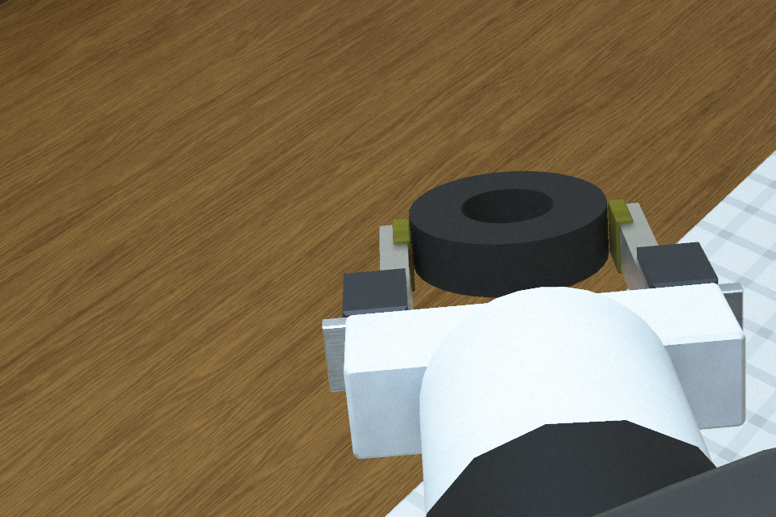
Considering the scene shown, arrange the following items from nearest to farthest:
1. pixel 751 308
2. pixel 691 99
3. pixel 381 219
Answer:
pixel 751 308, pixel 381 219, pixel 691 99

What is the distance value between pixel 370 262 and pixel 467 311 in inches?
63.67

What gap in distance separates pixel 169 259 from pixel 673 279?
166.9 centimetres

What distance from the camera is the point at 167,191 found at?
2175 mm

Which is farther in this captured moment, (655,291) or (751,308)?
(751,308)

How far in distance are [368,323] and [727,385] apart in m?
0.10

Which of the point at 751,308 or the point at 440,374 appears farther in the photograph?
the point at 751,308

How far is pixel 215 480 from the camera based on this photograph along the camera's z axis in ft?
5.73

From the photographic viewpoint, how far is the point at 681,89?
2335 mm

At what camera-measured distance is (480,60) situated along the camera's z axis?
2417 mm

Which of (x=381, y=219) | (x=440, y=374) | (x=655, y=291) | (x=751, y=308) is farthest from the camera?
(x=381, y=219)

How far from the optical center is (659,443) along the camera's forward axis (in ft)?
1.01

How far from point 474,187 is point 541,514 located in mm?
253

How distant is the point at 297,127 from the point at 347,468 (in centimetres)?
70.8

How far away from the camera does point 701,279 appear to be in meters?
0.43

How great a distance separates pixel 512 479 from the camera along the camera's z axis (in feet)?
0.99

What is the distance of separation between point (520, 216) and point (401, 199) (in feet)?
5.32

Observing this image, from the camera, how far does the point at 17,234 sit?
2110 mm

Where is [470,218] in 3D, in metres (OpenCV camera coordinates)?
(0.029, -0.014, 0.520)

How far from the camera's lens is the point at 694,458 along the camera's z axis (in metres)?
0.31

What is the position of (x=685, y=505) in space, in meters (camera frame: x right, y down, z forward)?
(0.053, 0.044, 0.261)

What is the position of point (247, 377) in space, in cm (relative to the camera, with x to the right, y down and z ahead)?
(-17.8, 15.1, 187.5)

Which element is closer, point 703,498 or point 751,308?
point 703,498
